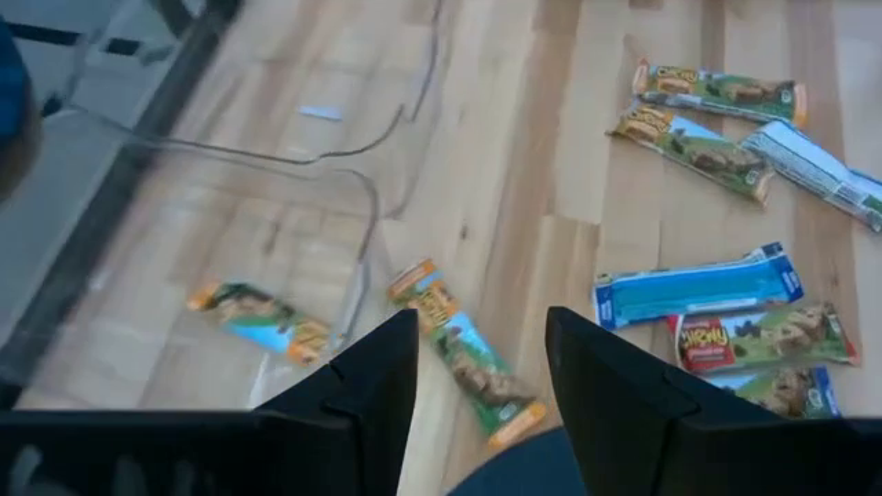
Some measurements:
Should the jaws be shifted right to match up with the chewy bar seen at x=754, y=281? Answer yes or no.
yes
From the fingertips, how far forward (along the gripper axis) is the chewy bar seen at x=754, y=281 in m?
0.185
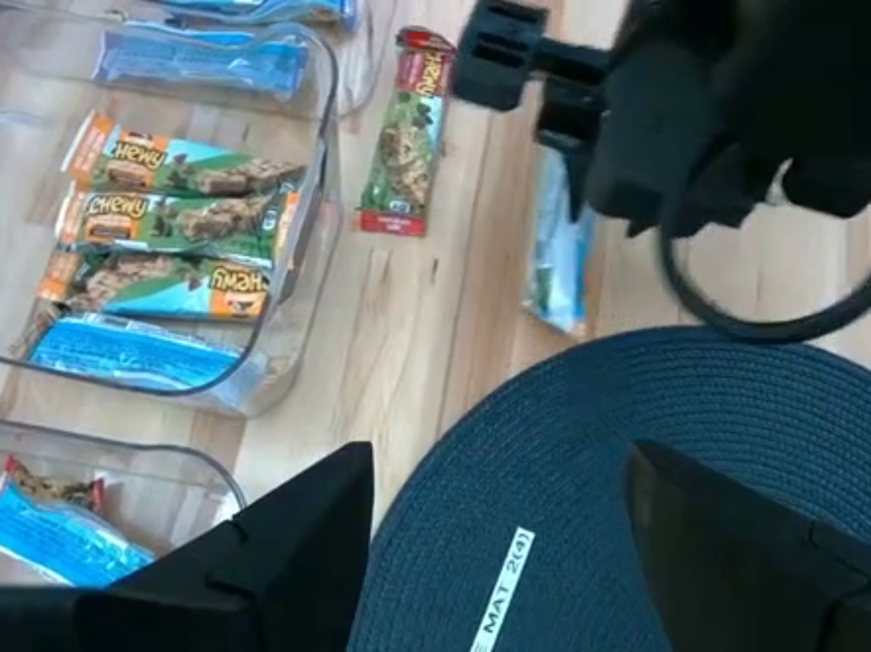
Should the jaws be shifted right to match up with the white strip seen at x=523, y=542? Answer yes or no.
yes
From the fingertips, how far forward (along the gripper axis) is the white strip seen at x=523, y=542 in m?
0.173
